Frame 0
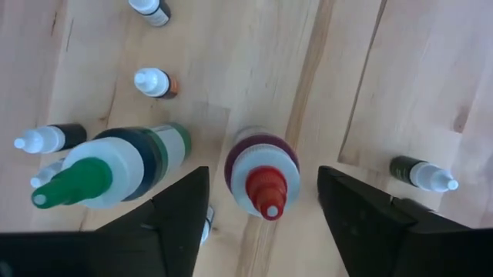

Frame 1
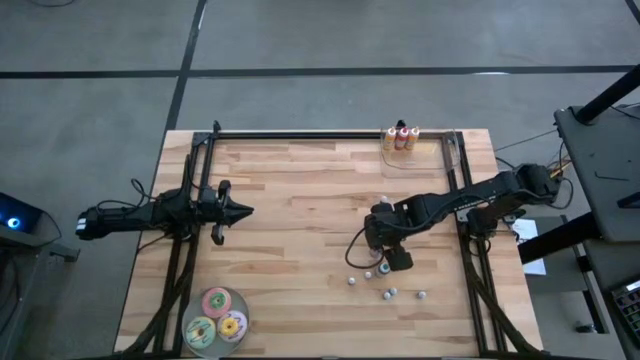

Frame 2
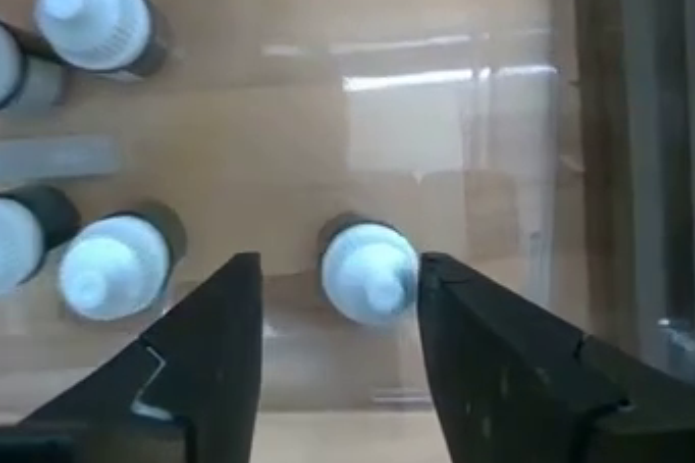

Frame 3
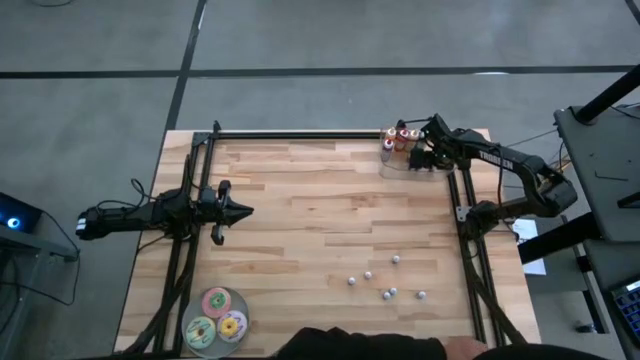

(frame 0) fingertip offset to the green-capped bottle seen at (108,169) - Left 0.061 m, up 0.012 m and back 0.013 m
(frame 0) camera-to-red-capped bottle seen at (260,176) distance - 0.087 m
